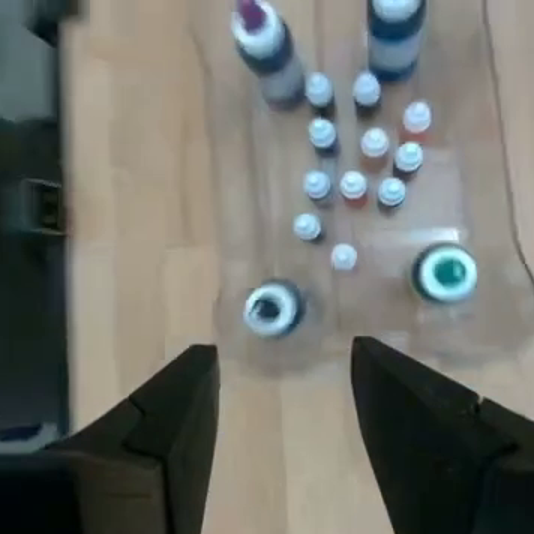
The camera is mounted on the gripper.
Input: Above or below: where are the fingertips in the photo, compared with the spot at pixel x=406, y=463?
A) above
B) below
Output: A
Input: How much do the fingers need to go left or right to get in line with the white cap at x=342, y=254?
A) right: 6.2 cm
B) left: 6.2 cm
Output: A
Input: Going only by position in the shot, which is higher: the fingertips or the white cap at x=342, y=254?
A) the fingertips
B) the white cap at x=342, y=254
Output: B
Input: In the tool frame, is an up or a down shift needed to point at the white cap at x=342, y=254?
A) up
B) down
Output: B
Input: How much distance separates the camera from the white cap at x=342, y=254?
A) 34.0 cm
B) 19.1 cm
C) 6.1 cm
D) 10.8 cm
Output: A
